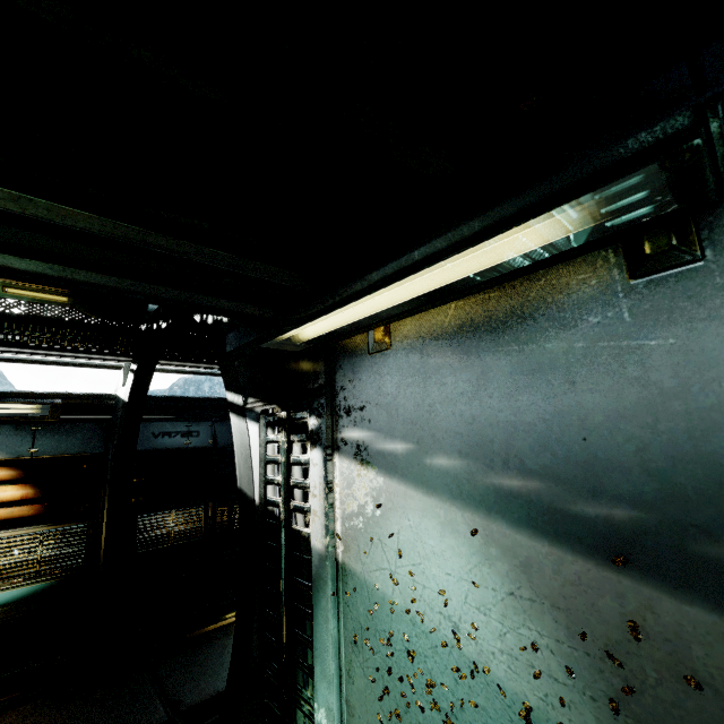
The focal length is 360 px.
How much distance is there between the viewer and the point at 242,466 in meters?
2.48

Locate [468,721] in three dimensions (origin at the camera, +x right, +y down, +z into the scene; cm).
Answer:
(34, 114, 115)

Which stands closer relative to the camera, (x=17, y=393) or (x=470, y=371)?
(x=470, y=371)

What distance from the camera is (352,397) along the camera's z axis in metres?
1.73

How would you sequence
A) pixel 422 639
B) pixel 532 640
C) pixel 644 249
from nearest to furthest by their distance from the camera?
pixel 644 249, pixel 532 640, pixel 422 639

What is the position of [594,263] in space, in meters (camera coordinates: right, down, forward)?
(0.64, -0.27, 1.00)

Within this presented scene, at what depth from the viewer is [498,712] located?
1084 mm

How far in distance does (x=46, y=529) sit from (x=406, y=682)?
7.68 m

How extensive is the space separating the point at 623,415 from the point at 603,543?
0.33m

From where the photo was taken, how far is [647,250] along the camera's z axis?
914 mm

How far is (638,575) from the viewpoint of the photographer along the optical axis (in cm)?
87

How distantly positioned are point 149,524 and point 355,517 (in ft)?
24.7

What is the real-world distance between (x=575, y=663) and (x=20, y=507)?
847 cm

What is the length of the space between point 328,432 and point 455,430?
738 mm

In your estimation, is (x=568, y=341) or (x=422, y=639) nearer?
(x=568, y=341)

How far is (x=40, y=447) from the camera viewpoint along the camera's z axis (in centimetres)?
641

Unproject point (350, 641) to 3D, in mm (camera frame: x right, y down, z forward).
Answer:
(-52, 1225, 1584)

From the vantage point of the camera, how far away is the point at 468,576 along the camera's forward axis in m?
1.20

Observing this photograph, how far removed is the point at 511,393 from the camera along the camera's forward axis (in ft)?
3.75

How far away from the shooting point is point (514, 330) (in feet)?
3.80

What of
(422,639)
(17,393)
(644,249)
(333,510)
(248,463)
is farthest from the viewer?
(17,393)

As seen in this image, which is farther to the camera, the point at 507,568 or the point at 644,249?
the point at 507,568

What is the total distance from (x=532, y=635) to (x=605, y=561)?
32 cm
